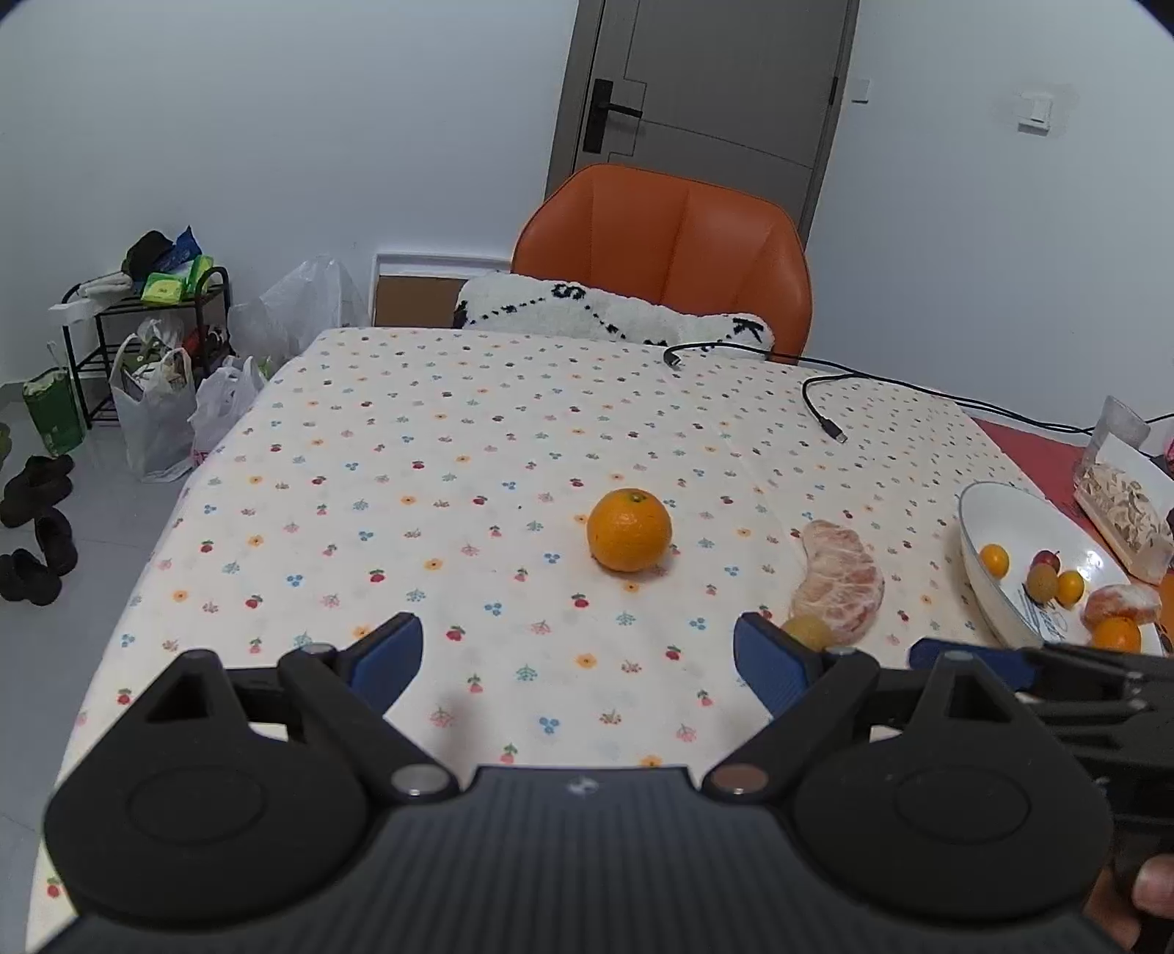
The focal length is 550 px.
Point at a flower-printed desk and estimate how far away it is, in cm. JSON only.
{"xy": [440, 456], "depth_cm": 30.4}
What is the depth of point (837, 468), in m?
0.373
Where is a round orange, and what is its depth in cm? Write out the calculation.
Pixel: (629, 531)
Opposite edges: (628, 488), (628, 577)
Size in the image = 577 − 488 = 89 px
Actual size ≈ 4.0 cm
Depth = focal length × actual size / size in the image = 550 × 4.0 / 89 = 24.7 cm
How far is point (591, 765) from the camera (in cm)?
17.2
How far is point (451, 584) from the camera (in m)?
0.229
